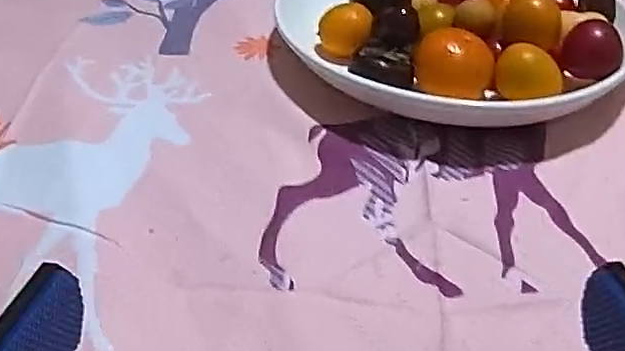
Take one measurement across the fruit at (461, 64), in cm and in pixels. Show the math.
Real size ≈ 4.8 cm
Edge pixels: (414, 64), (496, 64)
Apparent size = 496 - 414 = 82 px
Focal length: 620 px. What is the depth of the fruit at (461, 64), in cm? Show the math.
Distance from the camera = focal length × real size / apparent size = 620 × 4.8 / 82 = 36.3 cm
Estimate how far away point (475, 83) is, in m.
0.34
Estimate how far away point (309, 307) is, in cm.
25.6
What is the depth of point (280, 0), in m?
0.42
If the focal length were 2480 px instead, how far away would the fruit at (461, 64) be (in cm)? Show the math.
Distance from the camera = focal length × real size / apparent size = 2480 × 4.8 / 82 = 145.2 cm
